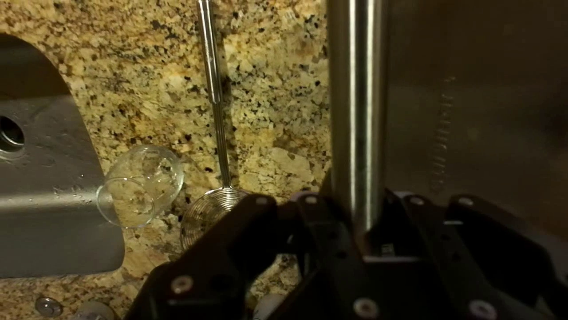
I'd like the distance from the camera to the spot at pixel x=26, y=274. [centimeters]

approximately 59.1 centimeters

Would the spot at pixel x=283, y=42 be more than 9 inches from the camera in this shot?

yes

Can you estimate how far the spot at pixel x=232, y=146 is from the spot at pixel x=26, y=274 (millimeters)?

approximately 474 millimeters

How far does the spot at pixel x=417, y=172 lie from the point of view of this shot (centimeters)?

approximately 46.5 centimeters

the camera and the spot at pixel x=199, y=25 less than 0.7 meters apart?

yes

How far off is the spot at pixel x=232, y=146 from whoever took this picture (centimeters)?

approximately 45.8 centimeters

